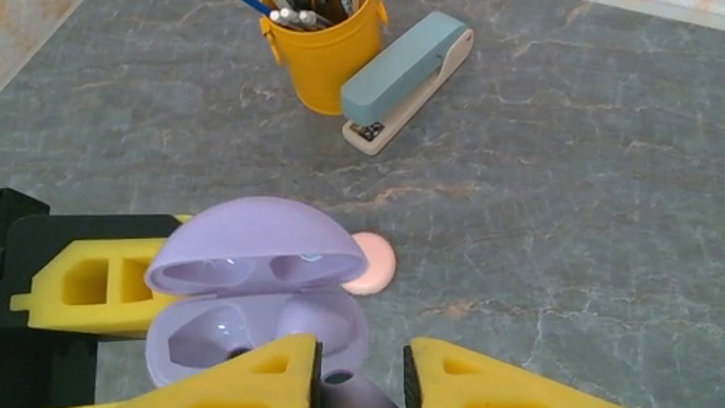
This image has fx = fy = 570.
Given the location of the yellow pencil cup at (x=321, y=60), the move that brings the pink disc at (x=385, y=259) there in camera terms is 0.052 meters to the left, 0.159 meters up and 0.030 meters forward.
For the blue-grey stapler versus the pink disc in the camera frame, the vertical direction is up.
